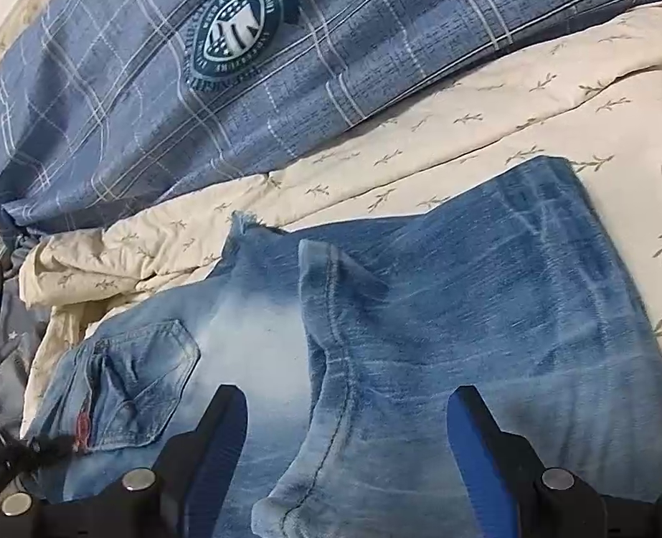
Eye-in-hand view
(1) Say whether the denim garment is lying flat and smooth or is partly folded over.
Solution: The denim garment is partly folded over, with some creases.
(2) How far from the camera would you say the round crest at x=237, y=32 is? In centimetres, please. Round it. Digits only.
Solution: 41
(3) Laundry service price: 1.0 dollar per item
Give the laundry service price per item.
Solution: The laundry service price is 1.0 dollar per item.
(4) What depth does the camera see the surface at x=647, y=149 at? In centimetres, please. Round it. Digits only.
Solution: 19
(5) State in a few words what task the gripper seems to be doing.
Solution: Folding clothes
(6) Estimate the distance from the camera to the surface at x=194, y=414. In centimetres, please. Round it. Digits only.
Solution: 24
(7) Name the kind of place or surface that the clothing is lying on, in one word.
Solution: Bed
